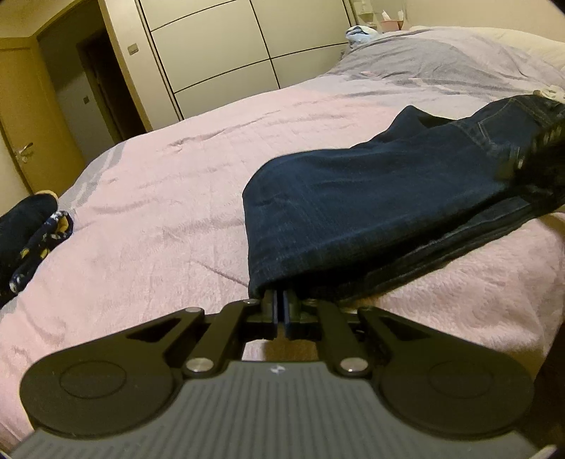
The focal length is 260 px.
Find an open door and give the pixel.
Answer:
[25, 124]

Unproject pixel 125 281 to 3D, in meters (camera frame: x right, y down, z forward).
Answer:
(-0.171, 0.053, 0.261)

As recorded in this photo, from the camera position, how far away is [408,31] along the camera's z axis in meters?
0.875

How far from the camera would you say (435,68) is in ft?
2.185

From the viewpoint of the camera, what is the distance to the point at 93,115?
2.054 m

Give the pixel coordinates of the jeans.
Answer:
(371, 208)

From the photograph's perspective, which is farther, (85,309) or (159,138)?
(159,138)

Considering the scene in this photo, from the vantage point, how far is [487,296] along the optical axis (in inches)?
5.12

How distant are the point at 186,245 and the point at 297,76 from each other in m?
2.102

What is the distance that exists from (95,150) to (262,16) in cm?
211.2

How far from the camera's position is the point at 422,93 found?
1.946 feet

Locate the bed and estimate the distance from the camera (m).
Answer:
[159, 198], 0.460 m

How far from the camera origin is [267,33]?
165.3 cm

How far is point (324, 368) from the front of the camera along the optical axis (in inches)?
2.49

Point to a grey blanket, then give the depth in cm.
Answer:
[424, 67], 69.9 cm

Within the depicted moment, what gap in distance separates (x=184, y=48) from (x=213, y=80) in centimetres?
36.6

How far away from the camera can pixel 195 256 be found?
0.849 ft

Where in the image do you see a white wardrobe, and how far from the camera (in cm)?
[226,46], 163.8 cm

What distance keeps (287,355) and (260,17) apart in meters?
2.284

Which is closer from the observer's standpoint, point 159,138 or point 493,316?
point 493,316

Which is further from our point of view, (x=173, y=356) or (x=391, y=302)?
(x=391, y=302)

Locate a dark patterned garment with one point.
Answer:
(32, 240)

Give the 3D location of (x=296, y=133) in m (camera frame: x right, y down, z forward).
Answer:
(0.042, -0.222, 0.549)
